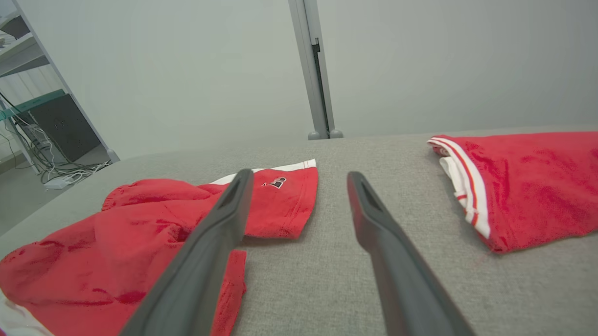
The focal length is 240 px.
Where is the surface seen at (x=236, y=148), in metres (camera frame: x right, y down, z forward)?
(-0.125, -0.040, 0.487)

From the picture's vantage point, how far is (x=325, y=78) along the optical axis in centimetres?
67.6

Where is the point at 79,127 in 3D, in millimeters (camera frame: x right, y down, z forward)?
(-1672, -305, 1800)

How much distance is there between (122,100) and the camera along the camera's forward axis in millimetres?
946

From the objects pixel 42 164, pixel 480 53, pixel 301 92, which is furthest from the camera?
pixel 42 164

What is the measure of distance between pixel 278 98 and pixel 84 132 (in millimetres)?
1930

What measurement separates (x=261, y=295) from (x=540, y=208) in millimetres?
240

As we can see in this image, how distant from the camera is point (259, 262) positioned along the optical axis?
0.224m

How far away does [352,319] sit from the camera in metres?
0.168

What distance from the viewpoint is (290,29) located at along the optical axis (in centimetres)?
62.5

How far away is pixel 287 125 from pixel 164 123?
524 millimetres

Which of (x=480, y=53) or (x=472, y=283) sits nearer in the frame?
(x=472, y=283)

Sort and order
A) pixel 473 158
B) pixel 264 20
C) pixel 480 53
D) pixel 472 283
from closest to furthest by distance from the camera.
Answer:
pixel 472 283
pixel 473 158
pixel 480 53
pixel 264 20

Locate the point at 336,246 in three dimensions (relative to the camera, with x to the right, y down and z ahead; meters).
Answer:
(0.035, 0.072, 0.220)

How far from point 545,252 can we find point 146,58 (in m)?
1.038

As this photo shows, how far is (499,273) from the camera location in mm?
169

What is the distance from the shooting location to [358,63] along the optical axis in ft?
2.057

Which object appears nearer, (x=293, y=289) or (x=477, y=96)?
(x=293, y=289)

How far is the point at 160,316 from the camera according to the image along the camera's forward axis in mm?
54

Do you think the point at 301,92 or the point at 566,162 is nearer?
the point at 566,162

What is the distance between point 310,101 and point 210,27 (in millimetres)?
352

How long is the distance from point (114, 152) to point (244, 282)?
4.233 feet

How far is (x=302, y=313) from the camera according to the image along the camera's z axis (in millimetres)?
180
